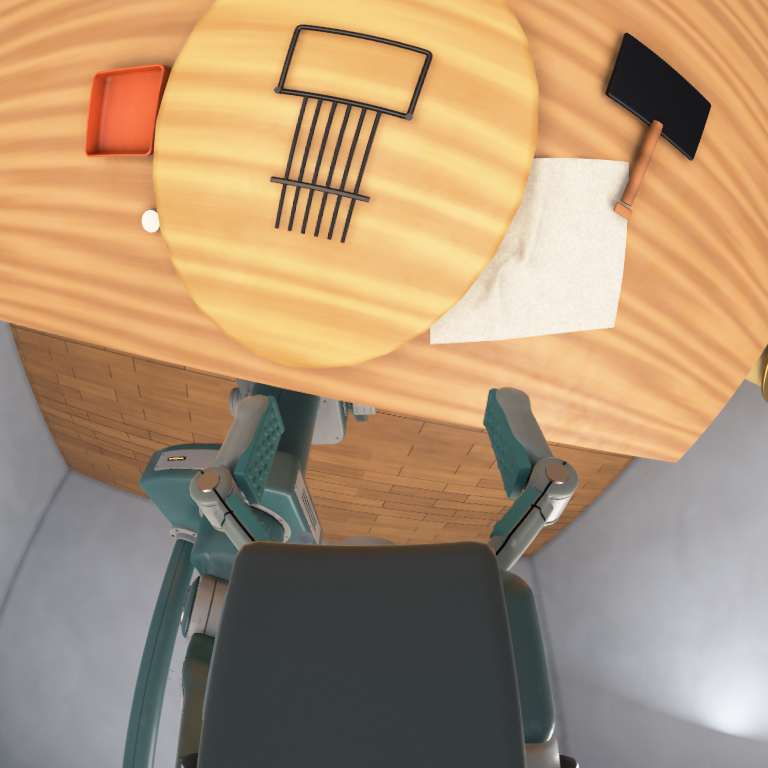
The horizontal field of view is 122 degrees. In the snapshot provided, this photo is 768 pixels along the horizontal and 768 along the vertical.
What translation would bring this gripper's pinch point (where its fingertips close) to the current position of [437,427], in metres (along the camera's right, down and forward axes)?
(0.239, 0.186, 1.460)

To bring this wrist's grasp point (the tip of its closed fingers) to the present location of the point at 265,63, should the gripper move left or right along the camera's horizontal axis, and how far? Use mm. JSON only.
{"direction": "left", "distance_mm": 109}

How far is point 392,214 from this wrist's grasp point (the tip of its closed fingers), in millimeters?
272

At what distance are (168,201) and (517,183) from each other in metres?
0.366

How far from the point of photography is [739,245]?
34.3 centimetres

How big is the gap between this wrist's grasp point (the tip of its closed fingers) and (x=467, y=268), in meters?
0.289

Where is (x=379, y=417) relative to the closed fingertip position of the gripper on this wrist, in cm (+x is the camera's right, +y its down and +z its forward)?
(-1.9, 13.6, 142.0)

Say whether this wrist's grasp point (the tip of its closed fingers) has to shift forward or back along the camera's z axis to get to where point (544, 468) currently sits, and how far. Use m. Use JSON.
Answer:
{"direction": "back", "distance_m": 0.035}

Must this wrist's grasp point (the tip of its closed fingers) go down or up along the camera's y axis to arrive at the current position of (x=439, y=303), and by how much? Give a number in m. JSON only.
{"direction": "up", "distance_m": 0.097}

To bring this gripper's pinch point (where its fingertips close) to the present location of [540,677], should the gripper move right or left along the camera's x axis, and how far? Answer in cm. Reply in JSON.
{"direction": "right", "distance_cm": 2.5}

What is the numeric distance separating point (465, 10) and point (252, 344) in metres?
0.438

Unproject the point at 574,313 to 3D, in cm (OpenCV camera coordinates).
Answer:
(26.2, -9.7, 44.0)

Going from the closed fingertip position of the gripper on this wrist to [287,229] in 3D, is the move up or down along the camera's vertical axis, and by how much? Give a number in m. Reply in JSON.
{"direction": "up", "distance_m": 0.166}

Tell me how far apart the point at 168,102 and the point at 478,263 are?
0.375m

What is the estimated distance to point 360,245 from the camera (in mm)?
348

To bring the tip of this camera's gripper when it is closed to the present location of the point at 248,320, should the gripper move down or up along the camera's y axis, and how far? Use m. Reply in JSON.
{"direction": "up", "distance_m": 0.083}

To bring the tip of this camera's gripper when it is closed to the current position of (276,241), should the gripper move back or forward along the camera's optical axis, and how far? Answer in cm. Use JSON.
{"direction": "forward", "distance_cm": 22.2}

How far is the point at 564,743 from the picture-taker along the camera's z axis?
1.289 metres

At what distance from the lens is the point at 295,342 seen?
419 mm

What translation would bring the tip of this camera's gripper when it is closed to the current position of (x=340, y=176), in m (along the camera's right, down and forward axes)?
(-0.041, -0.207, 0.183)
